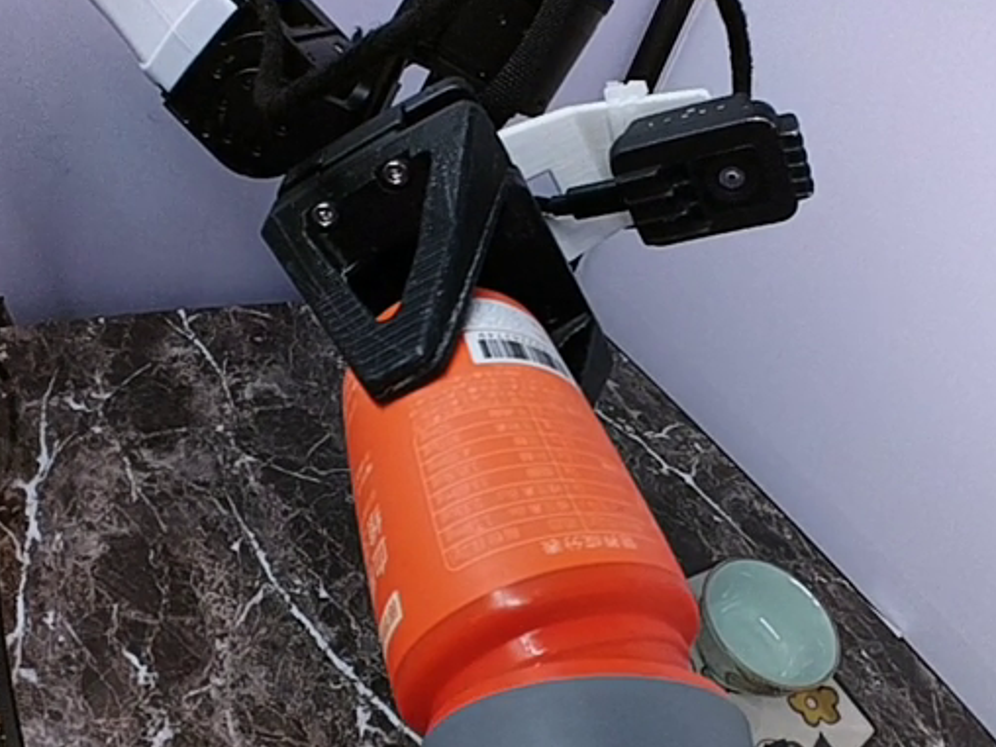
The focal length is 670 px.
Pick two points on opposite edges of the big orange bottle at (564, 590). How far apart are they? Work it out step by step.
Real size ≈ 4.7 cm
Opposite edges: (378, 628), (678, 567)
Apparent size = √((678 − 378)² + (628 − 567)²) = 306 px
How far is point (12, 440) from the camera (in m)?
0.383
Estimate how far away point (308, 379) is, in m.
0.584
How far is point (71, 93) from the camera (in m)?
0.416
